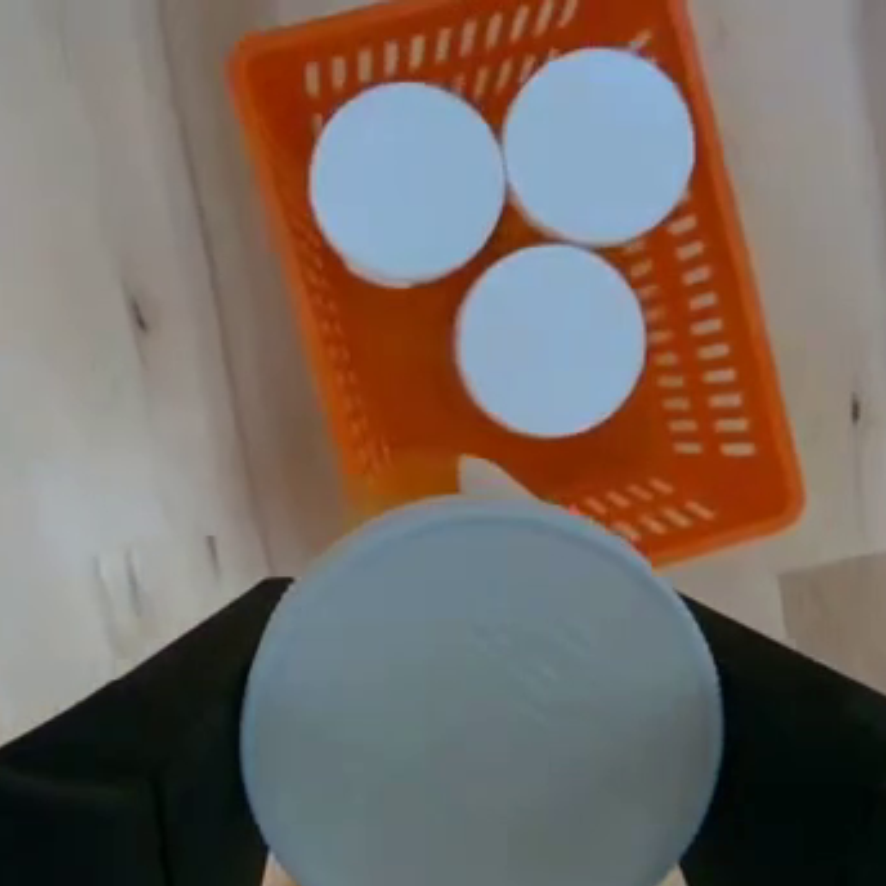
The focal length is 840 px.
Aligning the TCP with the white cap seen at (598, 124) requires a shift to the right.
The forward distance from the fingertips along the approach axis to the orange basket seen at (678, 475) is 144 mm.
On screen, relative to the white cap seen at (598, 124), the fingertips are lower.
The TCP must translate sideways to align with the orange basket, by 78 mm to the right.
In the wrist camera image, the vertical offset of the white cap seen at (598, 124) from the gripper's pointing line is 65 mm up.
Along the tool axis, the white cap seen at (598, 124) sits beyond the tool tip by 113 mm.
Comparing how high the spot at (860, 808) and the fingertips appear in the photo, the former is lower.
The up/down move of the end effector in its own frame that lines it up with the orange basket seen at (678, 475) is 33 mm down.
